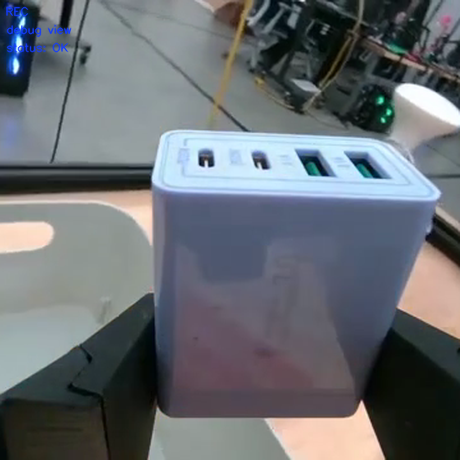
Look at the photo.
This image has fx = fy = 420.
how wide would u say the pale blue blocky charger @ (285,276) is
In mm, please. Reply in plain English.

The pale blue blocky charger @ (285,276) is roughly 45 millimetres across.

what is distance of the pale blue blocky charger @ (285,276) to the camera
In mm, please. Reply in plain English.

The distance from the camera to the pale blue blocky charger @ (285,276) is 72 millimetres.

